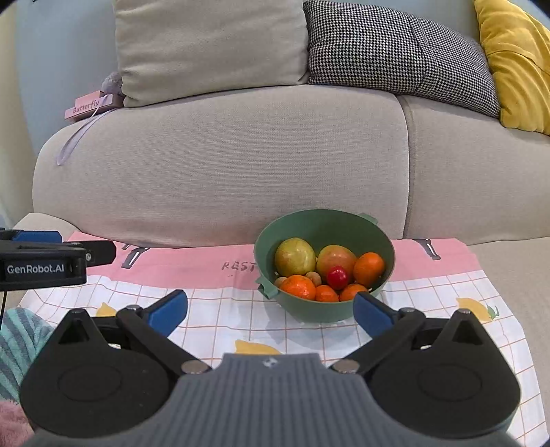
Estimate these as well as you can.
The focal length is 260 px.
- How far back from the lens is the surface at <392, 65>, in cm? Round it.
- about 39 cm
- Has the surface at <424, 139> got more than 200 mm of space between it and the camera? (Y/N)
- Y
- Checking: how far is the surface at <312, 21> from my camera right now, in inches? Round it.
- about 16 in
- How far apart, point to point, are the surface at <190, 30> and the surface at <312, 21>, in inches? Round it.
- about 10 in
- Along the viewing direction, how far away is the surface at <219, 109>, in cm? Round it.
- about 41 cm
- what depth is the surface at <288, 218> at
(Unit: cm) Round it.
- about 41 cm
